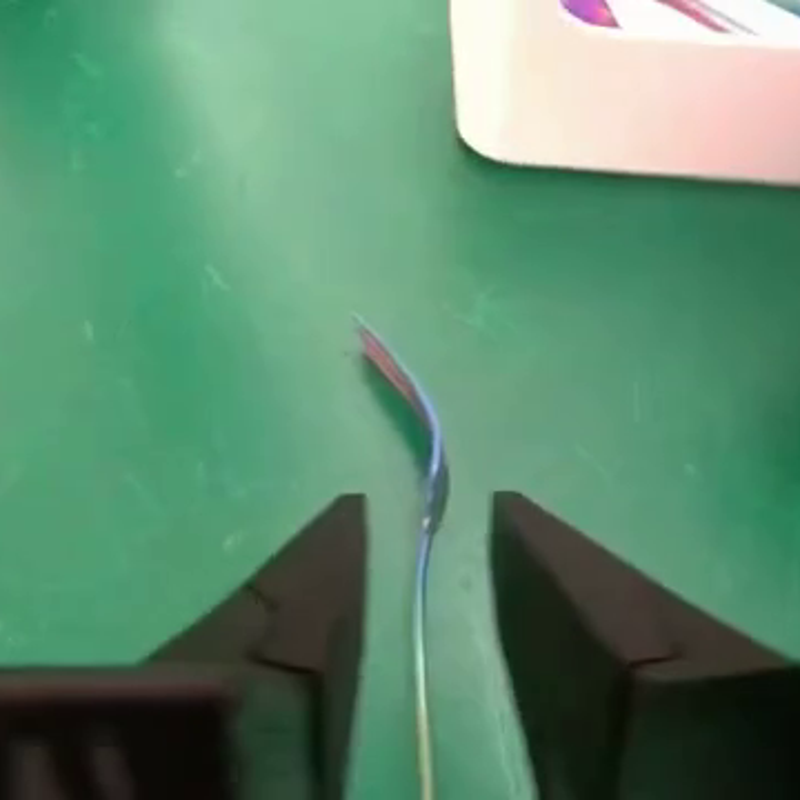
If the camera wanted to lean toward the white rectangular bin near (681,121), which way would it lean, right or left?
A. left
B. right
B.
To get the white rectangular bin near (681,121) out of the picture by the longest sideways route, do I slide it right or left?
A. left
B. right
A.
